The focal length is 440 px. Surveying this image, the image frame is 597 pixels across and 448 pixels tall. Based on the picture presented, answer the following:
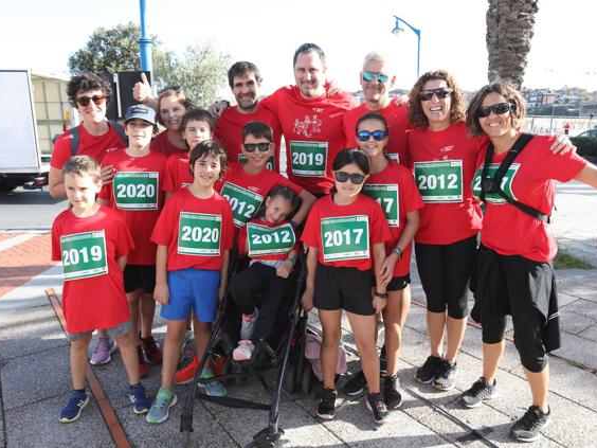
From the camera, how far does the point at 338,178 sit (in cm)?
265

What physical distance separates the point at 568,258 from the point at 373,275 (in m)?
4.55

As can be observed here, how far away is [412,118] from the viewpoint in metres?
3.00

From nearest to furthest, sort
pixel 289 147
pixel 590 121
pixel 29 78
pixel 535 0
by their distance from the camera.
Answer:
pixel 289 147, pixel 535 0, pixel 29 78, pixel 590 121

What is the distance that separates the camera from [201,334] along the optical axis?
10.0 ft

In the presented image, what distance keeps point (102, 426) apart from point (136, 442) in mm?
303

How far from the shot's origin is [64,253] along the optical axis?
2696mm

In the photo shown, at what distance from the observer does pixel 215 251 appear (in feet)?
9.48

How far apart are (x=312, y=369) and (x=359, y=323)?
601 millimetres

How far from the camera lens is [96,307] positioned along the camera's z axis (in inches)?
108

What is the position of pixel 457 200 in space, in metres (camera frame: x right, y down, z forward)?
(1.03, -0.15, 2.89)

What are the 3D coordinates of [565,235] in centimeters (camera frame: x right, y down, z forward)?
(453, 20, 760)

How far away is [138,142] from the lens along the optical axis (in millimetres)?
3072

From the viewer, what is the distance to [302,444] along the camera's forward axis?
103 inches

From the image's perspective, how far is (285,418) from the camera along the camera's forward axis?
285 centimetres

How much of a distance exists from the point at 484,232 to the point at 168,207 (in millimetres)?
2003

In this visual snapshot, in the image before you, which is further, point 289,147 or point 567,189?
point 567,189

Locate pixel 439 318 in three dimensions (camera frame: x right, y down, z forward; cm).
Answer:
(100, 67, 318)

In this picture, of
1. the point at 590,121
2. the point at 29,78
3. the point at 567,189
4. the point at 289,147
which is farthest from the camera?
the point at 590,121

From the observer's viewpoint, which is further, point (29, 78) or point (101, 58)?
point (101, 58)

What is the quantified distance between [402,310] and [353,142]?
4.07 feet

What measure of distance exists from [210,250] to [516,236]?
6.09 ft

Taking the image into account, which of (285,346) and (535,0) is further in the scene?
(535,0)
